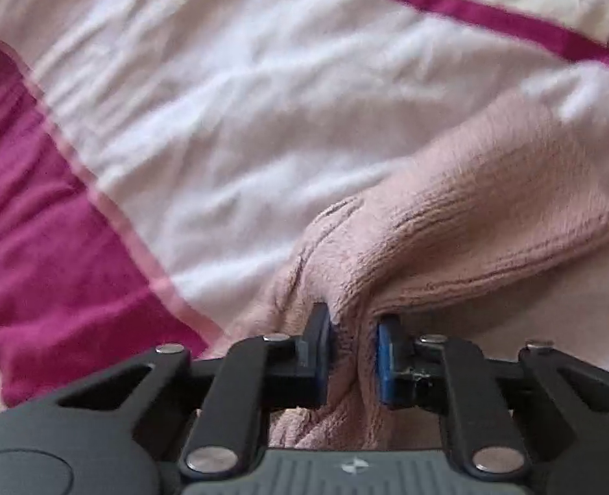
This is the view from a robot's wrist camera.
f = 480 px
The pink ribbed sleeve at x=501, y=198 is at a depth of 134 mm.
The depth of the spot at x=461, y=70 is 207 mm.
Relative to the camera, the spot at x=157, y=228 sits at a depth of 258 mm.
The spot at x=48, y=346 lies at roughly 280 mm from the camera.
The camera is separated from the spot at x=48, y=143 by 378 mm.
